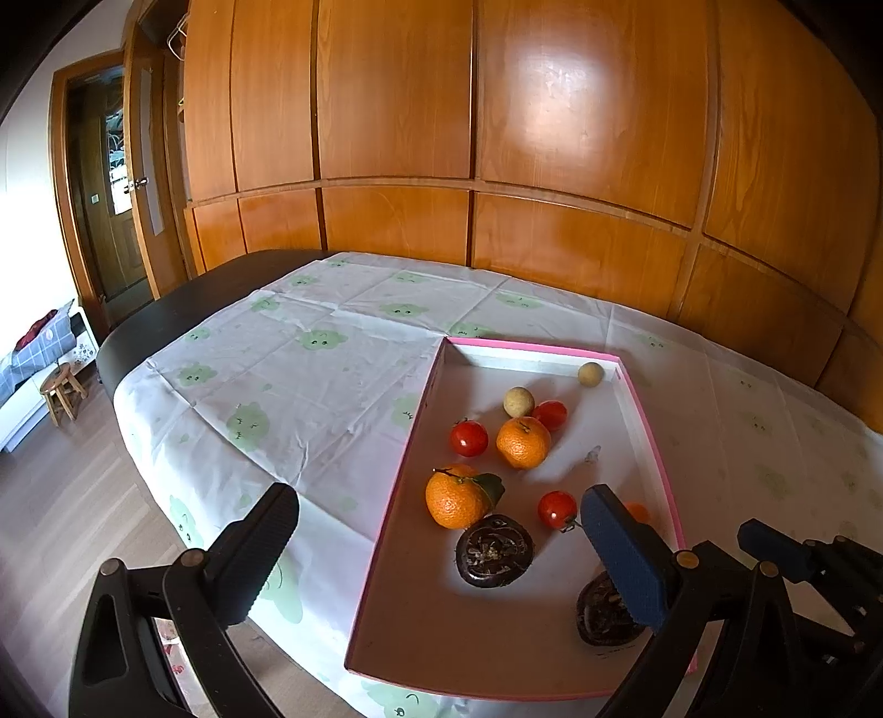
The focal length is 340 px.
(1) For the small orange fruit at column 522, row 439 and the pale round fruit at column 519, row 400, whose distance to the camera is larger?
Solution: the pale round fruit
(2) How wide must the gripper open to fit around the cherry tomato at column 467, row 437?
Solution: roughly 0.028 meters
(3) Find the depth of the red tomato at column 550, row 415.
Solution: roughly 0.261 meters
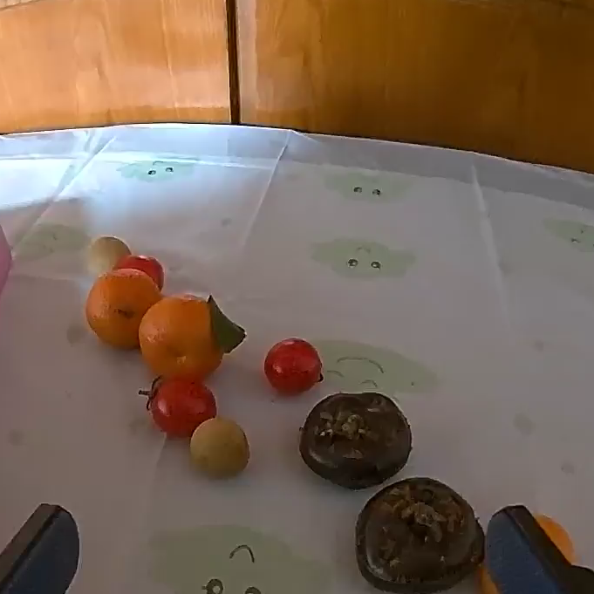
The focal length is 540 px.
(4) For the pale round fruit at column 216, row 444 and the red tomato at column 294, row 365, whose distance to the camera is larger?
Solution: the red tomato
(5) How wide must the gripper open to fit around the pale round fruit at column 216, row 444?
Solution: roughly 0.024 meters
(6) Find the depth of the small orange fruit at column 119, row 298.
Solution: roughly 0.251 meters
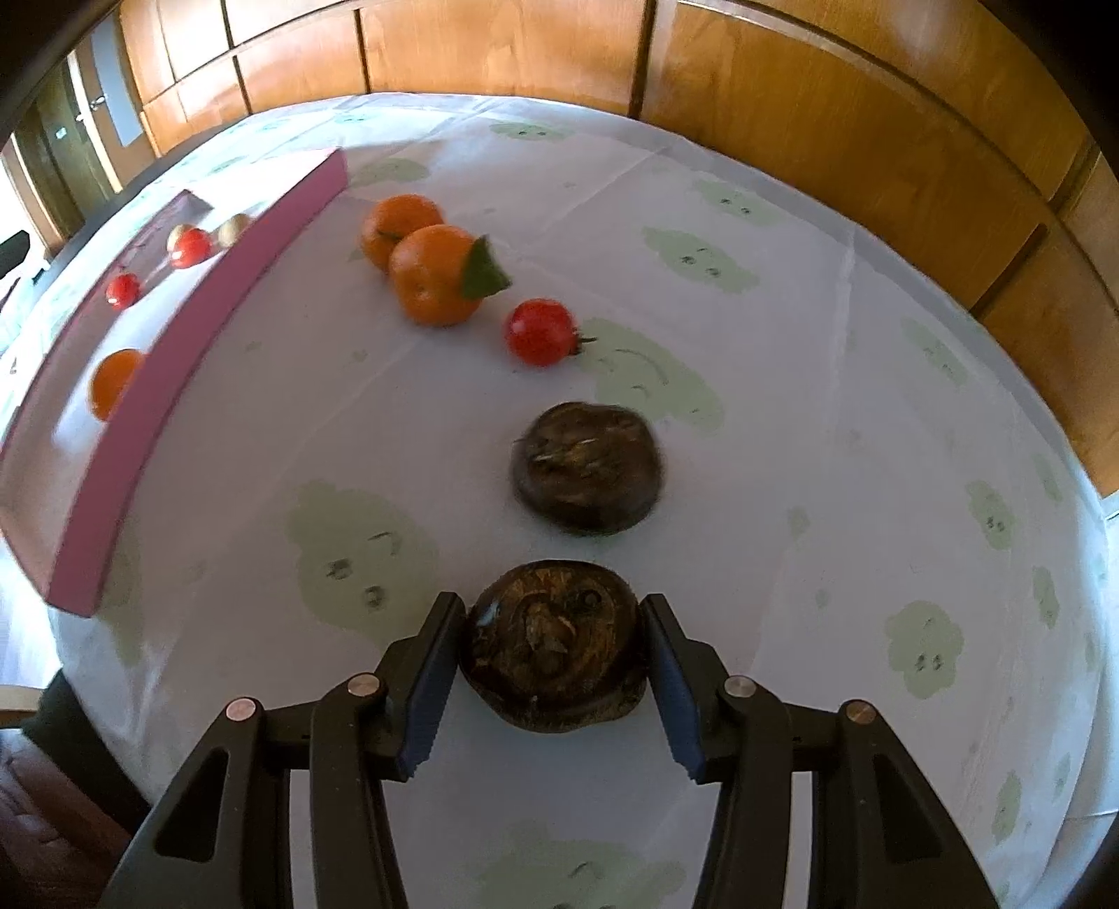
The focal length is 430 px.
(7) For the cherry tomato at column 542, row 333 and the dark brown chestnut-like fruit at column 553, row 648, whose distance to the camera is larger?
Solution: the cherry tomato
